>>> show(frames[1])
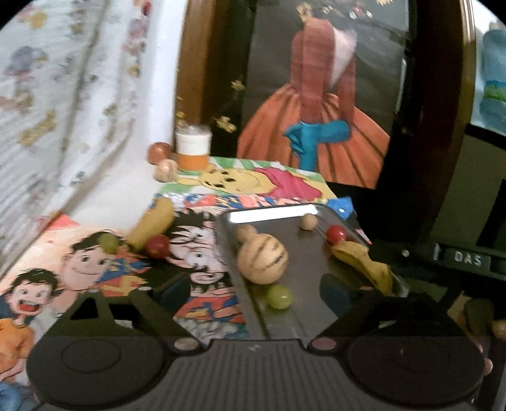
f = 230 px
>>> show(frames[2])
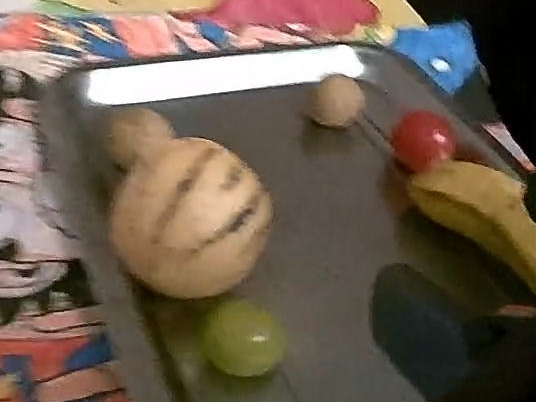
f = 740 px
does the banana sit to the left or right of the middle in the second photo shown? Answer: right
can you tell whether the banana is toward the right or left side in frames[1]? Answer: right
